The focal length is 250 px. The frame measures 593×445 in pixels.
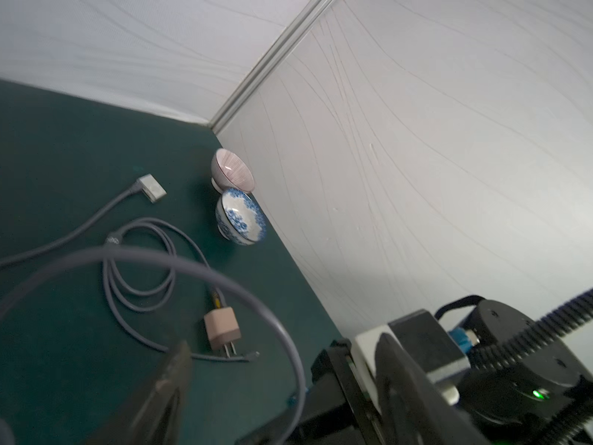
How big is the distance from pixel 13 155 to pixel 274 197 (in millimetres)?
528

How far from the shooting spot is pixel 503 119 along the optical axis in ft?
1.72

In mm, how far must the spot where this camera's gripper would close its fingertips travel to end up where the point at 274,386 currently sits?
361

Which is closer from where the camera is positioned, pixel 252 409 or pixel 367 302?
pixel 252 409

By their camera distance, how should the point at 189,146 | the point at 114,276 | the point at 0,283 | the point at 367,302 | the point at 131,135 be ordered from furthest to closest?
the point at 367,302, the point at 189,146, the point at 131,135, the point at 114,276, the point at 0,283

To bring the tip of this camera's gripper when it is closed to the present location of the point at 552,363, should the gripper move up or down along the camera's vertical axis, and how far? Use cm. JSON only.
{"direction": "down", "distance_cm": 3.3}

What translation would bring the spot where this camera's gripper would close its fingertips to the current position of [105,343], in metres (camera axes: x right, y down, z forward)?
(-0.191, 0.072, 0.149)

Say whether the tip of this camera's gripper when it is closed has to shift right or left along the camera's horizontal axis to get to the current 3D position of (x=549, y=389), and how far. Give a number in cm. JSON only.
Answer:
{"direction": "right", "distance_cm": 15.6}

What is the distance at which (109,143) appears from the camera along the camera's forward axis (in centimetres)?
37.3

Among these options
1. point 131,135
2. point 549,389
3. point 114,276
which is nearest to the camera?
point 549,389

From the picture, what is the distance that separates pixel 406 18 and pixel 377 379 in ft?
2.23

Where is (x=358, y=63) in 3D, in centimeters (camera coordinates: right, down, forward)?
(14.2, -34.9, 59.1)

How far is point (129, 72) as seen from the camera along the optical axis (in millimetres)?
422

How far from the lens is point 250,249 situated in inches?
21.13

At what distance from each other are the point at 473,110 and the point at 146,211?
645 millimetres

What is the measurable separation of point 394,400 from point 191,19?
56.3 cm

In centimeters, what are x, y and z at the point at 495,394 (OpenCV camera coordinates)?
(12.4, 10.1, 17.4)

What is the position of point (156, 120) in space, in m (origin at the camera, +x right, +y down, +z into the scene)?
(-0.303, -0.207, 0.503)

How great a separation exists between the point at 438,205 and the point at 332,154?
10.27 inches

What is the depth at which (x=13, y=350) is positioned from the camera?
0.621 ft

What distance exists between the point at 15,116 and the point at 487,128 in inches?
30.75

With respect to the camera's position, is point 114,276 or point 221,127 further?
point 221,127

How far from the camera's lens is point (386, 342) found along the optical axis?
8.4 centimetres

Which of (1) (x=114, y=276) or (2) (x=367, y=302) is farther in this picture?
(2) (x=367, y=302)

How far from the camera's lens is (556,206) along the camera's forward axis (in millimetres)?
523

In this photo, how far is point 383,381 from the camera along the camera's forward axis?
0.08 meters

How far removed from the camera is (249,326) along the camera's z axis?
0.42 m
